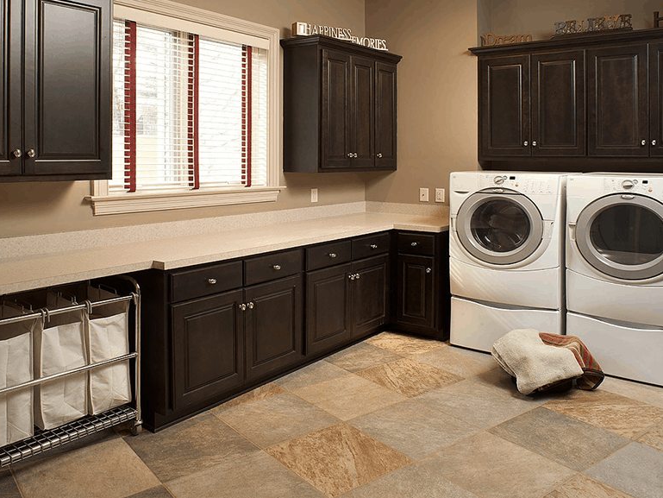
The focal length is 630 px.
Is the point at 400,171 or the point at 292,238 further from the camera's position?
the point at 400,171

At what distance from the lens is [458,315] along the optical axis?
4427 millimetres

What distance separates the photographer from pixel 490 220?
166 inches

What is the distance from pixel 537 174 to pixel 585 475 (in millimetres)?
1974

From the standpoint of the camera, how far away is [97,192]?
341cm

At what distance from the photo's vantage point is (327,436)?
3.02 meters

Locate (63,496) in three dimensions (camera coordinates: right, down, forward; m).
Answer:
(-1.06, 0.98, 2.47)

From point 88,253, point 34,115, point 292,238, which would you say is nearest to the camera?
point 34,115

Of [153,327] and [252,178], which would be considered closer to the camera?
[153,327]

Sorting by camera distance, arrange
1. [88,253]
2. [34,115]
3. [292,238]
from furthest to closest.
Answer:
[292,238], [88,253], [34,115]

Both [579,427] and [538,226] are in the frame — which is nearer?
[579,427]

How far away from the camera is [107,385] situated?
9.54 ft

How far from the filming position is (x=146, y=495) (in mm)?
2481

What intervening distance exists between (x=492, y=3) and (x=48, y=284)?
3.91 m

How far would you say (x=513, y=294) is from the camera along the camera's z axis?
413cm

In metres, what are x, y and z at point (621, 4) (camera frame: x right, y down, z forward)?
(1.99, -1.68, 4.31)

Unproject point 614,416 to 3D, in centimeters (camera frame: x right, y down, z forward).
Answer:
(148, 87, 327)

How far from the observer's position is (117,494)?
2.49 meters

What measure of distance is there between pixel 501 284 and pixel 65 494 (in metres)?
2.85

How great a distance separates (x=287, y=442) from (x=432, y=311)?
1.90 meters

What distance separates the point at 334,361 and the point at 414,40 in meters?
2.65

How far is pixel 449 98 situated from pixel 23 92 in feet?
10.5

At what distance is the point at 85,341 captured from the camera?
2793 millimetres
